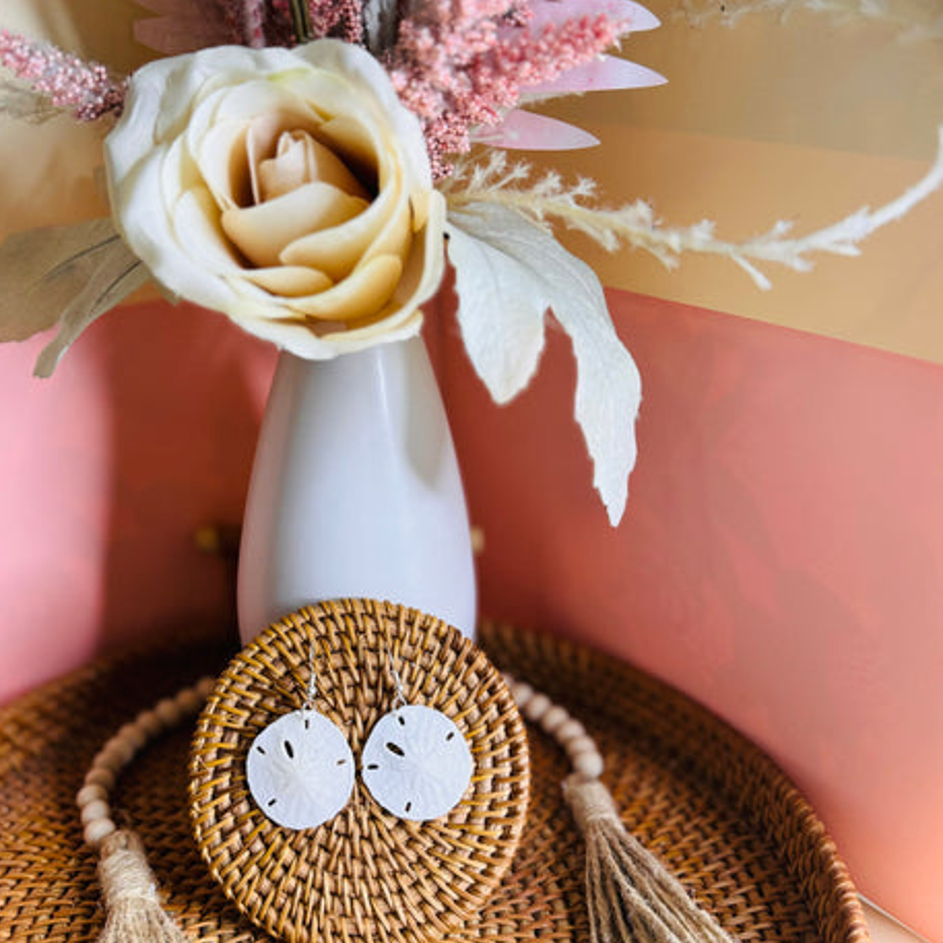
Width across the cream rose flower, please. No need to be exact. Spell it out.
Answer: ten centimetres
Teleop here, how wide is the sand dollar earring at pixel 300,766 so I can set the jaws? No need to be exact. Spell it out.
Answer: three centimetres
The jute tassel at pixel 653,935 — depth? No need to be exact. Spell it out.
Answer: fifty-one centimetres
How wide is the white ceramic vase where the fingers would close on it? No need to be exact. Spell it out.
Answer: eight centimetres
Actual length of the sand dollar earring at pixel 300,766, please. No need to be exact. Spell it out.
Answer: six centimetres
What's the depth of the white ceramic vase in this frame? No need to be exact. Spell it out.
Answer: fifty-three centimetres
